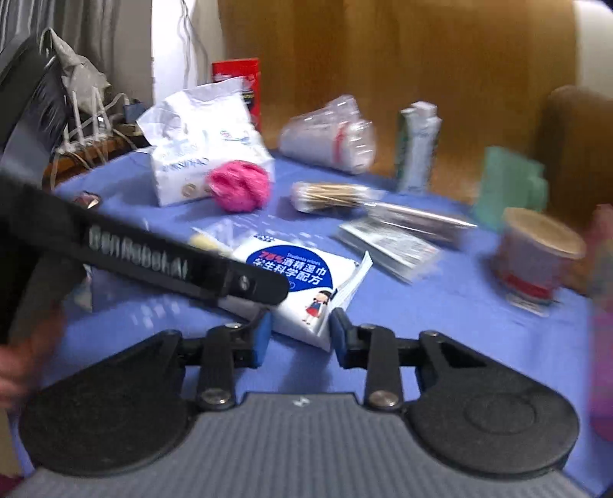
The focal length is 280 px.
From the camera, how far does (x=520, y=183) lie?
0.263 metres

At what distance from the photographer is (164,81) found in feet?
2.094

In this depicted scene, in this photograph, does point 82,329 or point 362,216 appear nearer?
point 82,329

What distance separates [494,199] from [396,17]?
13.21 inches

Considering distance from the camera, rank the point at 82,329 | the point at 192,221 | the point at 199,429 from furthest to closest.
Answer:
the point at 192,221
the point at 82,329
the point at 199,429

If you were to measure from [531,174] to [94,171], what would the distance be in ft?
2.405

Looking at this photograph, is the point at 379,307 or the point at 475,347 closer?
the point at 475,347

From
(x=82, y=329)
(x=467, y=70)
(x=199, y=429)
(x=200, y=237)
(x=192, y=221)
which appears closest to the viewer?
(x=199, y=429)

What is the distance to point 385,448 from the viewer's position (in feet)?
0.137

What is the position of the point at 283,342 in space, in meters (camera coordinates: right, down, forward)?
(-0.009, 0.055, 0.158)

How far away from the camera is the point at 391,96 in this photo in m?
0.426

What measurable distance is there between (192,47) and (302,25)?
0.398 m

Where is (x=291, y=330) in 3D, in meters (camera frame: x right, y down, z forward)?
(-0.003, 0.042, 0.140)

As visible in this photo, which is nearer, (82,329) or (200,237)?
(82,329)

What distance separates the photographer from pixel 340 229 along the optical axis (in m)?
0.261

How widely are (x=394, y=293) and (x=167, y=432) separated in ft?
0.589

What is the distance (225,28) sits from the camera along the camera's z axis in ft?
1.813

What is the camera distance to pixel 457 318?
171 millimetres

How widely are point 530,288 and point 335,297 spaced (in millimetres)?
183

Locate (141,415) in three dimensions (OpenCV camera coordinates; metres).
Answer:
(-0.033, 0.035, 0.046)

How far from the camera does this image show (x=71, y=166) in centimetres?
56.0

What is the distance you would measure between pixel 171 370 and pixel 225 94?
36.3 cm

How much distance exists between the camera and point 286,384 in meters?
0.136
